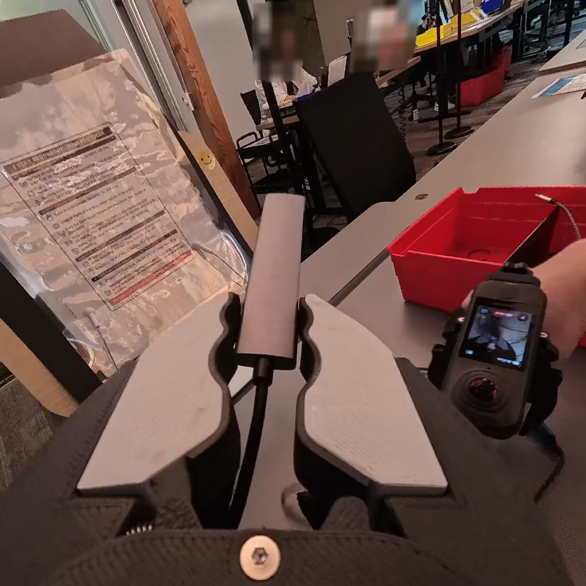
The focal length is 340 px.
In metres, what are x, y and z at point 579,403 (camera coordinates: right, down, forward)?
(0.290, 0.115, 0.359)

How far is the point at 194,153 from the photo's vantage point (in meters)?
0.458

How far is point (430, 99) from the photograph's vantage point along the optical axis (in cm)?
446.9

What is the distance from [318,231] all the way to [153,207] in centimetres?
208.0

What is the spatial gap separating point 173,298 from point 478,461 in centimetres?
39.7

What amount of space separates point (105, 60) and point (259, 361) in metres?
0.446

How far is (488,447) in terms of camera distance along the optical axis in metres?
0.071

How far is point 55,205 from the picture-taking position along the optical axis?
1.164 ft

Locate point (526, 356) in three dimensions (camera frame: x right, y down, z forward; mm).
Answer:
(145, 41, 221)

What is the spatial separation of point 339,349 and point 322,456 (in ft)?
0.117

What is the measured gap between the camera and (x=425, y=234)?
1.896 ft

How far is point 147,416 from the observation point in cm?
7.2

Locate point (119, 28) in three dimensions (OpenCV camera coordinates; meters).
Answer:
(-1.744, -2.592, 3.491)

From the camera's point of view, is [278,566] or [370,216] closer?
[278,566]

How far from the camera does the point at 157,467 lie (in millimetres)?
62

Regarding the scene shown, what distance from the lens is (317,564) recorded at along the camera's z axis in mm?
46

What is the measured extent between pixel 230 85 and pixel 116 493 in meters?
5.852

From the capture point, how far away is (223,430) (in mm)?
70

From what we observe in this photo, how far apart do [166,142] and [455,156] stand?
39.24 inches
